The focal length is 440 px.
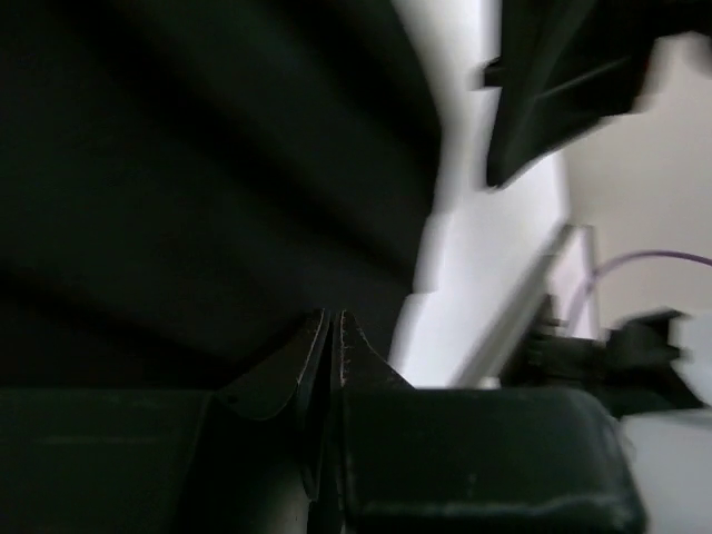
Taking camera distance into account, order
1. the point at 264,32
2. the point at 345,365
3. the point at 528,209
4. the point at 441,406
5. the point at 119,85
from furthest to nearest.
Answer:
the point at 528,209, the point at 264,32, the point at 119,85, the point at 345,365, the point at 441,406

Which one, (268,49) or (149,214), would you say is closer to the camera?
(149,214)

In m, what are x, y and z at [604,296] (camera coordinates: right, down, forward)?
(0.411, 0.042, 0.695)

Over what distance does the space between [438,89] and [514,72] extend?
0.532 ft

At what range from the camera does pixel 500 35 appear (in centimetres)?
16.7

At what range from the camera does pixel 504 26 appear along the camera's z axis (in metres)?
0.166

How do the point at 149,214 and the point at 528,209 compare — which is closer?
the point at 149,214

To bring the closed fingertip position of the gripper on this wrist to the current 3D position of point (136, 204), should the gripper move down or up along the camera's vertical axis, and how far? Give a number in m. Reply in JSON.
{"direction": "up", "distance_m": 0.035}

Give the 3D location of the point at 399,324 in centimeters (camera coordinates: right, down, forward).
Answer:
(3.2, 3.3, 27.1)

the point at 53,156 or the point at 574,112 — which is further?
the point at 574,112

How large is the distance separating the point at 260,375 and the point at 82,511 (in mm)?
60

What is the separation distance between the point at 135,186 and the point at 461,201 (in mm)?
275

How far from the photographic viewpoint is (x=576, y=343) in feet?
1.512

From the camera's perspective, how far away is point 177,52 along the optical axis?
0.423ft

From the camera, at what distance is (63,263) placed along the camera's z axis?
10.9 cm

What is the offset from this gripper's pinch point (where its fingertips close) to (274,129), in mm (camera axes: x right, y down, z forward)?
(-21, -67, 7)

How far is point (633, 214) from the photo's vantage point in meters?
0.622

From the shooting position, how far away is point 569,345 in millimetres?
459

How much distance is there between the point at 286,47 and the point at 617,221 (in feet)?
2.089

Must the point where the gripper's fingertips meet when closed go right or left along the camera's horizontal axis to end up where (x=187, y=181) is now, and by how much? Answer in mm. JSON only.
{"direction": "left", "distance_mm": 44}

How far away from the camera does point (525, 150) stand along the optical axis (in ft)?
0.538

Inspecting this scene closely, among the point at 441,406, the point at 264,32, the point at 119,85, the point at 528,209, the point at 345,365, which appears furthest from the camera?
the point at 528,209

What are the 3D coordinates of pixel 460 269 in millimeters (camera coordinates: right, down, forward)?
(89, -1, 348)

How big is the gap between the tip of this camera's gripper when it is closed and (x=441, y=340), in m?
0.192

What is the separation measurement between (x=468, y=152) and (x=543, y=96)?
205 mm

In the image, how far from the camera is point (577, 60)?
0.174 metres

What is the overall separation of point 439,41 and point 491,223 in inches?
6.37
